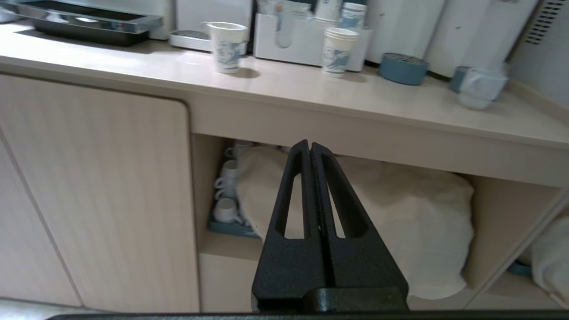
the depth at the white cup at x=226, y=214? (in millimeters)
857
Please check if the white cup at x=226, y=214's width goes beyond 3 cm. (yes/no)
Yes
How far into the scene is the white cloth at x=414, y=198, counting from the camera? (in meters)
0.80
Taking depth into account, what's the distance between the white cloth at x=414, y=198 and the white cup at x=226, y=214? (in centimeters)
53
